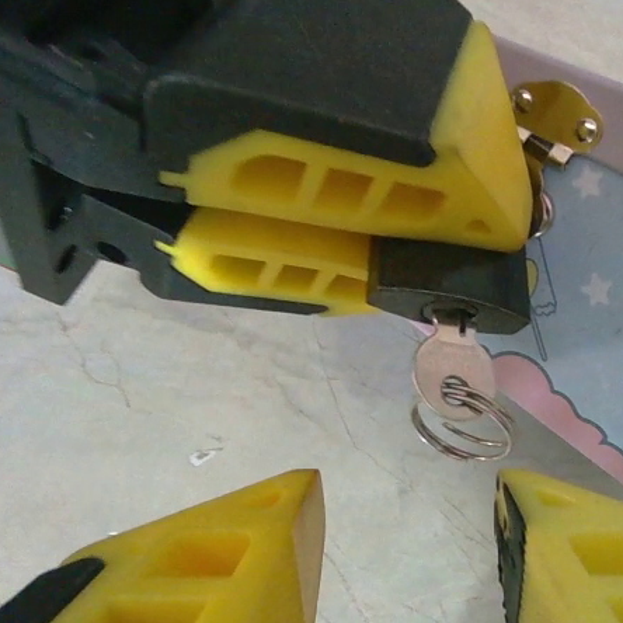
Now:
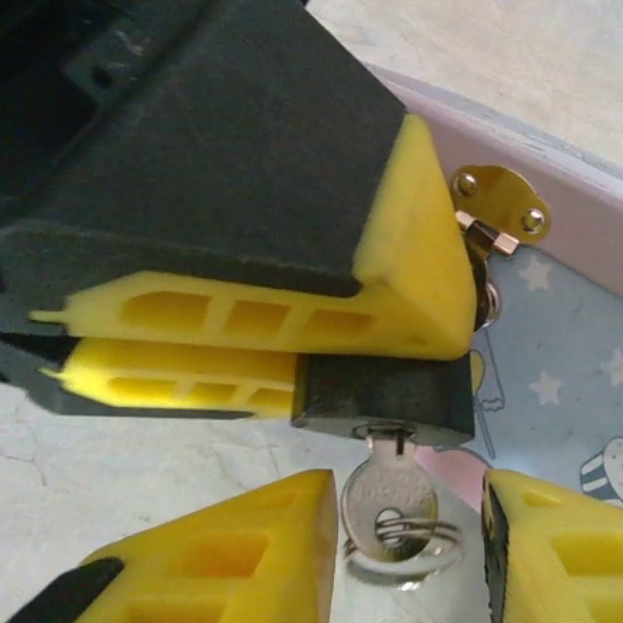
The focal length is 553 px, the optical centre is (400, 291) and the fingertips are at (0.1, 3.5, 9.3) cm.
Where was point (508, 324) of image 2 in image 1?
[561, 232]
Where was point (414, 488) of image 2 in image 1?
[475, 364]
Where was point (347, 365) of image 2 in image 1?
[416, 249]
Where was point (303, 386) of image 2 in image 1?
[376, 270]
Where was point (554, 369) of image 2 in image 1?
[605, 271]
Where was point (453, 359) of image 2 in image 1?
[512, 251]
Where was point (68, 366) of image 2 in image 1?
[179, 240]
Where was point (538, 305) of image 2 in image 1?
[589, 211]
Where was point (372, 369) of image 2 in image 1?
[438, 254]
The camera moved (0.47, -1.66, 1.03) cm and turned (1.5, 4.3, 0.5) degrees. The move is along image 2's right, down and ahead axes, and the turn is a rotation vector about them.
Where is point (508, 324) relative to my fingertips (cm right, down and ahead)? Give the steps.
Same point in image 1: (561, 232)
Lens distortion: small
Corrected for the turn = (561, 232) rotated by (-1.5, -4.3, -0.5) degrees = (516, 246)
Shift in y = 246 − 324 = -78 px
Pixels from centre = 246 − 291 = -45 px
Depth = (focal length × move down − pixels from centre × move ahead) ÷ shift = (553 × (-1.66) − (-45) × 1.03) ÷ (-78) = (-917.98 − (-46.35)) ÷ (-78) = -871.63 ÷ (-78) = 11.2 cm
Right of the camera = (x − centre x) × depth ÷ focal length = (508 − 400) × 11.2 ÷ 553 = 2.2 cm
Down from the camera = (y − centre y) × depth ÷ focal length = (324 − 291) × 11.2 ÷ 553 = 0.7 cm
From the fingertips = (right, down, depth) − fingertips = (2.2, 0.7, 11.2) − (0.1, 3.5, 9.3) = (2.1, -2.8, 1.9) cm
Between the fingers? no
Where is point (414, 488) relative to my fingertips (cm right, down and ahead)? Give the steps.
Same point in image 1: (475, 364)
Lens distortion: small
Corrected for the turn = (475, 364) rotated by (-1.5, -4.3, -0.5) degrees = (434, 378)
Shift in y = 378 − 488 = -110 px
Pixels from centre = 378 − 291 = 87 px
Depth = (focal length × move down − pixels from centre × move ahead) ÷ shift = (553 × (-1.66) − 87 × 1.03) ÷ (-110) = (-917.98 − 89.61) ÷ (-110) = -1007.59 ÷ (-110) = 9.2 cm
Right of the camera = (x − centre x) × depth ÷ focal length = (414 − 400) × 9.2 ÷ 553 = 0.2 cm
Down from the camera = (y − centre y) × depth ÷ focal length = (488 − 291) × 9.2 ÷ 553 = 3.3 cm
From the fingertips = (right, down, depth) − fingertips = (0.2, 3.3, 9.2) − (0.1, 3.5, 9.3) = (0.1, -0.2, -0.1) cm
Between the fingers? yes
